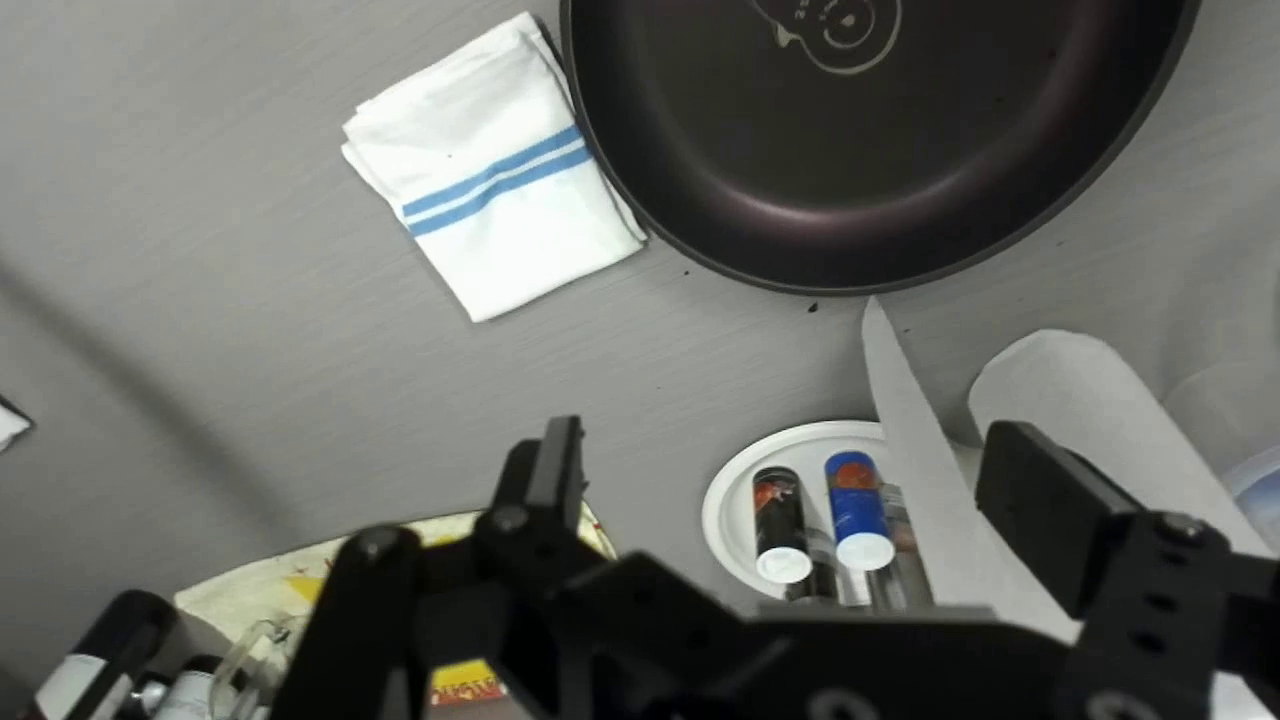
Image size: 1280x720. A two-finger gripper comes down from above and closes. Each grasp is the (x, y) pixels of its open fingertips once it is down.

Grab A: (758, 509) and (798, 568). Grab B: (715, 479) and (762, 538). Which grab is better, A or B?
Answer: A

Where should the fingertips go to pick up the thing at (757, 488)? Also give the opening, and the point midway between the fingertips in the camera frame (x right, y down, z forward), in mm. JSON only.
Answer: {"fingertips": [[743, 557], [812, 515]], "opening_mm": 72, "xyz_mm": [106, 137, 572]}

